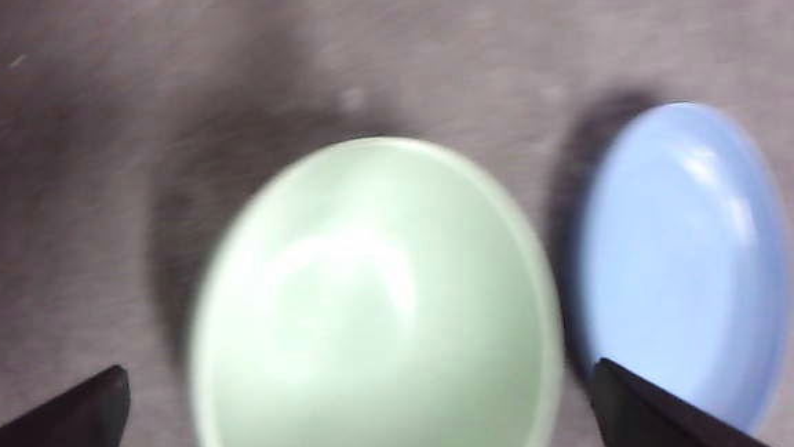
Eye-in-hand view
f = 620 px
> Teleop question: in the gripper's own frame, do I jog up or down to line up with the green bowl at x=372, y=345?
down
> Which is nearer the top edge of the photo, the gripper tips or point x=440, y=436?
the gripper tips
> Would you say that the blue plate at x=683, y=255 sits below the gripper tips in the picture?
no
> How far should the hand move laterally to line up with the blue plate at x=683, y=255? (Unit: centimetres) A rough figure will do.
right 19 cm
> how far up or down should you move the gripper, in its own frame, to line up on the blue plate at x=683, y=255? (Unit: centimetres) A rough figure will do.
down 7 cm
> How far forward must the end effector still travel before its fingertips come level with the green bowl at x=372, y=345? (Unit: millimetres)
113 mm
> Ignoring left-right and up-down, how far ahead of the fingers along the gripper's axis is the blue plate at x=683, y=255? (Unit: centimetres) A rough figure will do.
24 cm
